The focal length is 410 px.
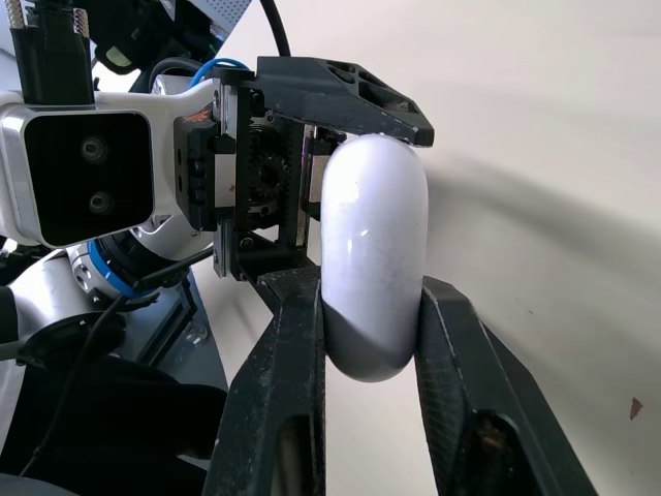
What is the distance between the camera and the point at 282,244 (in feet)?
0.54

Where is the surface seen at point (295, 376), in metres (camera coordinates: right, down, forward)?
(-0.006, 0.020, 0.063)

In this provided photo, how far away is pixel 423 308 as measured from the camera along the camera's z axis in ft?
0.27

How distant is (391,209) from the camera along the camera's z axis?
75mm

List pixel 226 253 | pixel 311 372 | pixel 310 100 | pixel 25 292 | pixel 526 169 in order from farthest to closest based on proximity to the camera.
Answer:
pixel 25 292, pixel 526 169, pixel 226 253, pixel 310 100, pixel 311 372

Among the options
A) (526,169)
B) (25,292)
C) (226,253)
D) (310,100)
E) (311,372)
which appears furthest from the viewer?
(25,292)

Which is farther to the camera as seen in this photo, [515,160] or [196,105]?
[515,160]

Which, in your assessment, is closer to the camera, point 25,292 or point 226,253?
point 226,253

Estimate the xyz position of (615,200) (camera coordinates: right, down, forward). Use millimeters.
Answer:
(120, -21, 169)

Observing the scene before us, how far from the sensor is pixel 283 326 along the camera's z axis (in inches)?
2.87

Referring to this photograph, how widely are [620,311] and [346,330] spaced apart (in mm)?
130

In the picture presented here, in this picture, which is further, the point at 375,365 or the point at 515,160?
the point at 515,160

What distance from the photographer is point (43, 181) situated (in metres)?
0.12

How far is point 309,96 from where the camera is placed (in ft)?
0.34

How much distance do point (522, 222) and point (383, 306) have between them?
0.14 m

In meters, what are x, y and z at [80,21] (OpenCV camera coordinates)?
(-0.077, -0.070, 0.121)

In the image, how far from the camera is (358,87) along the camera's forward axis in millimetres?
94

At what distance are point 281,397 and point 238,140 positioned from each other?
99mm

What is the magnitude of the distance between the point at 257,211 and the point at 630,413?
149mm

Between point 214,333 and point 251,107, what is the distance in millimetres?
239

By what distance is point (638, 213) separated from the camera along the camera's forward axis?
6.35 inches

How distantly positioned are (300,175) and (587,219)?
125 millimetres

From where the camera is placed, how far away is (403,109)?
9.0cm
